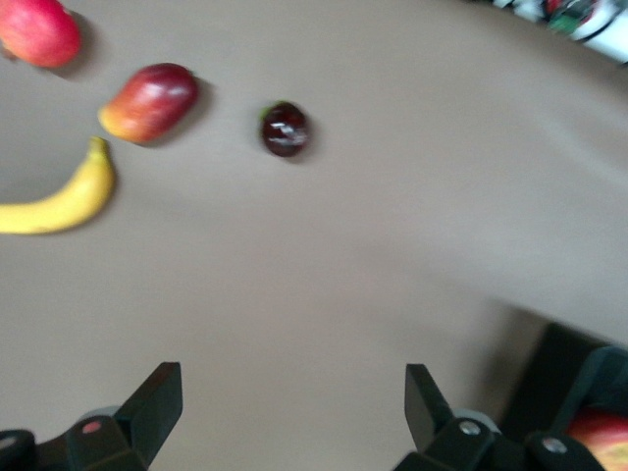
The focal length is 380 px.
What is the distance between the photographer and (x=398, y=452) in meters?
0.51

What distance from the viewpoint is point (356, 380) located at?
19.65 inches

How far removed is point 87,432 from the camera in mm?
102

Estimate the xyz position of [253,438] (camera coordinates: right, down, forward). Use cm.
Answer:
(-8.7, 27.1, 51.6)

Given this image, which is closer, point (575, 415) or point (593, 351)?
point (593, 351)

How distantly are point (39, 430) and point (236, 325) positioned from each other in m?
0.33

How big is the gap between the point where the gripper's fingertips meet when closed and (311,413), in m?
0.38

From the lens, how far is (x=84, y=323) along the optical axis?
0.51 m

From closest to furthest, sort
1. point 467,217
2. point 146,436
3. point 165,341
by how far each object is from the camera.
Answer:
point 146,436, point 467,217, point 165,341

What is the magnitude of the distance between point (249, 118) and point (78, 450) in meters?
0.42

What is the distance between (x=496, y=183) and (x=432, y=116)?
113 mm

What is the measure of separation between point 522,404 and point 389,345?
0.18 m

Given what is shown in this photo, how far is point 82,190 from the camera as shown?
0.45m

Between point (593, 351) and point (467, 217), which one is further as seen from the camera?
point (467, 217)

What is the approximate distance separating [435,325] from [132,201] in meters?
0.42

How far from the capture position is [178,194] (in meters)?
0.48

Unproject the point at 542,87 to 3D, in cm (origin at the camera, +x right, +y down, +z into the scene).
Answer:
(26.6, -18.0, 44.5)

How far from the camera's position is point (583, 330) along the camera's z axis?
0.48m

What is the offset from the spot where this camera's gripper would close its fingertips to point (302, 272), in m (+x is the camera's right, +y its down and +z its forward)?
(-0.008, -0.021, 0.321)

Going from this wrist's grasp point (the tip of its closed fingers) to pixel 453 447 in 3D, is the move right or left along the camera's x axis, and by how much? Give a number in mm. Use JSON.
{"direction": "right", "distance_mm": 45}

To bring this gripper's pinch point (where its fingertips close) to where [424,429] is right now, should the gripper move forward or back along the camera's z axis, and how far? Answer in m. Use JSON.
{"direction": "back", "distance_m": 0.040}

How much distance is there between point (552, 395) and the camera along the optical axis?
1.378ft

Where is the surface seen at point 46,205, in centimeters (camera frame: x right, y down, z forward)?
(-32.8, -4.1, 45.7)

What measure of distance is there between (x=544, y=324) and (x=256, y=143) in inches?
16.81

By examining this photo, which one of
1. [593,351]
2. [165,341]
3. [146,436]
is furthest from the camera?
[165,341]

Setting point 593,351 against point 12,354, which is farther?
point 12,354

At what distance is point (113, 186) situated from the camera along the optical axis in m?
0.48
